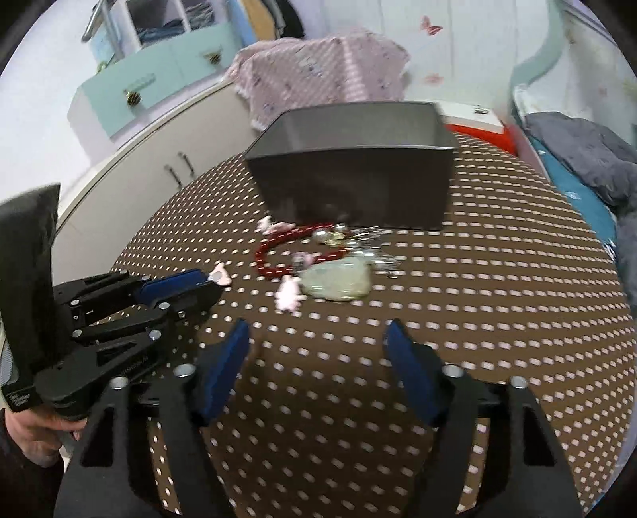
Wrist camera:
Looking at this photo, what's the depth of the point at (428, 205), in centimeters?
15.3

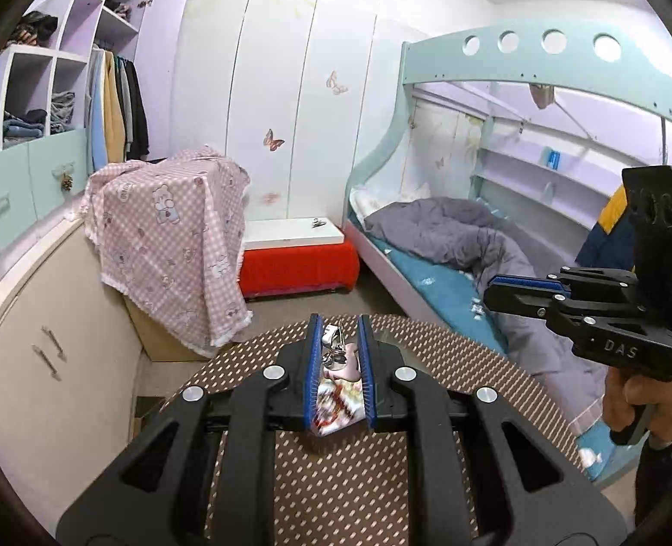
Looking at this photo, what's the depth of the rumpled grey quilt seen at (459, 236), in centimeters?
118.0

